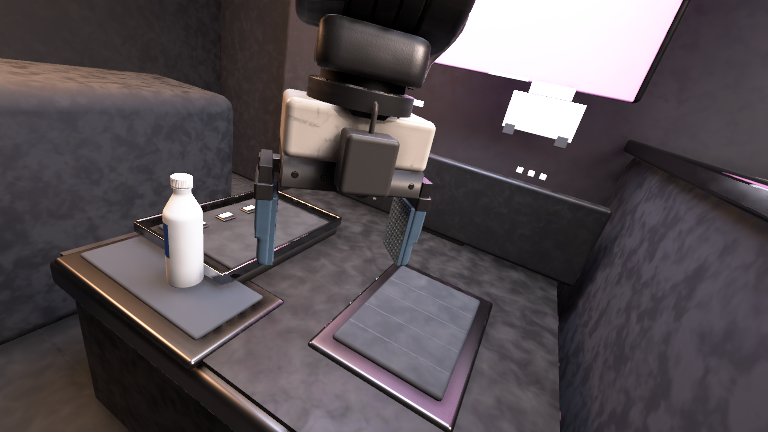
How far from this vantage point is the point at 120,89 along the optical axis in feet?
3.036

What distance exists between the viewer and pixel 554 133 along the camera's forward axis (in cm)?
80.2

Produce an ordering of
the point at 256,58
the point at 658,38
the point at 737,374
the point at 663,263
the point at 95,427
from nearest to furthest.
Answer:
the point at 737,374
the point at 663,263
the point at 658,38
the point at 95,427
the point at 256,58

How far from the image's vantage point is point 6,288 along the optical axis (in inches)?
32.52

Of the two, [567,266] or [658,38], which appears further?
[567,266]

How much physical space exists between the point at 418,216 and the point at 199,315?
0.484m

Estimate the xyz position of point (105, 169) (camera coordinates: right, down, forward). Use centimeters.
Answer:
(-80.1, -13.4, 92.4)

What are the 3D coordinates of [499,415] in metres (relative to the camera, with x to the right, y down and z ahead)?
(0.184, 0.319, 0.513)

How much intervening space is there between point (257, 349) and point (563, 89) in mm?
858

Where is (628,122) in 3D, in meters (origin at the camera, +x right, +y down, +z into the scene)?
(0.775, -0.296, 1.019)

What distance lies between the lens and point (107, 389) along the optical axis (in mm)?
731

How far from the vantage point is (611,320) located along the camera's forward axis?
69.6cm

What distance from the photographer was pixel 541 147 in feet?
3.764

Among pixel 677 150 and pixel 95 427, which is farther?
pixel 677 150

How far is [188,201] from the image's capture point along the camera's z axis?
1.784 feet

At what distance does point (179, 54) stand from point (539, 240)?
219.7 cm

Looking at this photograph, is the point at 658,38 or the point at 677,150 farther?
the point at 677,150

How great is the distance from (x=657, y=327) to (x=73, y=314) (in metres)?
1.500

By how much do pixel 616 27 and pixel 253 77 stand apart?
6.450 feet

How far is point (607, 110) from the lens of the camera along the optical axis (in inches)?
40.74

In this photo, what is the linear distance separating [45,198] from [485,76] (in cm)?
136.8

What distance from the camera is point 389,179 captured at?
193 mm

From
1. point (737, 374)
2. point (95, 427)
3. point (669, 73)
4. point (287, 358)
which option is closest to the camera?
point (737, 374)
